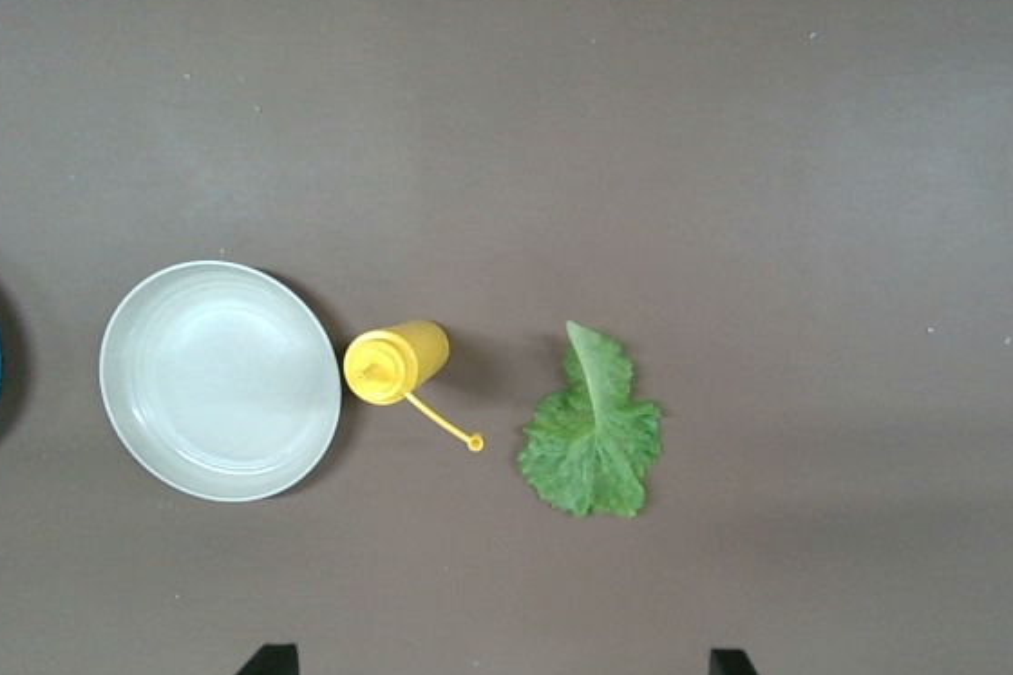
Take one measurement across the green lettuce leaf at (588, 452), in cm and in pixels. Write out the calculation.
Actual size ≈ 13.9 cm
Endpoints: (565, 511), (627, 359)
Size in pixels = √((627 - 565)² + (511 - 359)²) = 164 px
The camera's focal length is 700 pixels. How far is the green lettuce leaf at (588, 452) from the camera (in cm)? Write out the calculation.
Distance = focal length × actual size / size in pixels = 700 × 13.9 / 164 = 59.3 cm
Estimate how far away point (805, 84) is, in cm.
53.3
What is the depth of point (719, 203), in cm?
55.2
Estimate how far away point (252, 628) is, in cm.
63.6
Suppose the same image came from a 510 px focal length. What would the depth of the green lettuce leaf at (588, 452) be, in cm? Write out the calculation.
Distance = focal length × actual size / size in pixels = 510 × 13.9 / 164 = 43.2 cm
